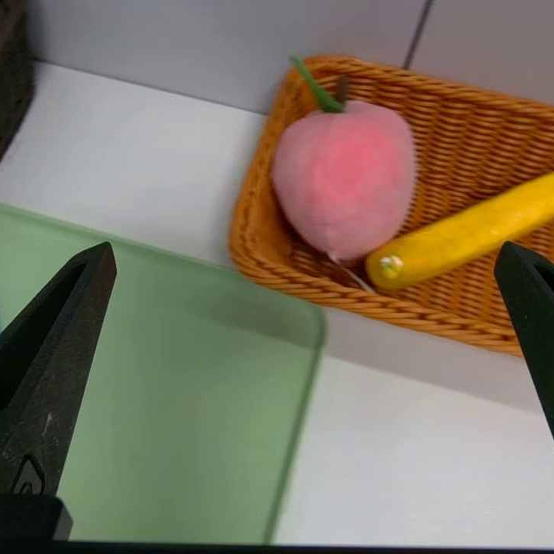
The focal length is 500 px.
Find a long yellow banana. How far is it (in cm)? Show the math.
Pixel: (475, 227)
Edge pixels: (471, 206), (491, 252)
Size in the image = √((491 − 471)² + (252 − 206)²) = 50 px
Real size ≈ 3.8 cm
Distance from the camera = focal length × real size / size in the image = 500 × 3.8 / 50 = 38.0 cm
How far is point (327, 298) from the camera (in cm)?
30.4
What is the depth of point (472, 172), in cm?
41.3
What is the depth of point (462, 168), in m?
0.413
